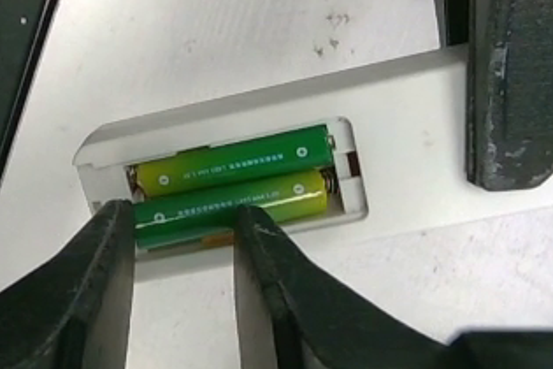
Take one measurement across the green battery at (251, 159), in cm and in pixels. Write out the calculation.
Real span ≈ 4.3 cm
Edges: (134, 182), (330, 144)
Span in the image = √((330 - 134)² + (182 - 144)²) = 200 px
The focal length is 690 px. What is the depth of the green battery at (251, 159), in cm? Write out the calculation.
Distance = focal length × real span / span in the image = 690 × 4.3 / 200 = 14.8 cm
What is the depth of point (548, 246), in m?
0.340
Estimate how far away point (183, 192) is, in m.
0.152
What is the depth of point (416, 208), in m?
0.145
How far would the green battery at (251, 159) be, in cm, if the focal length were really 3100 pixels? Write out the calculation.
Distance = focal length × real span / span in the image = 3100 × 4.3 / 200 = 66.7 cm
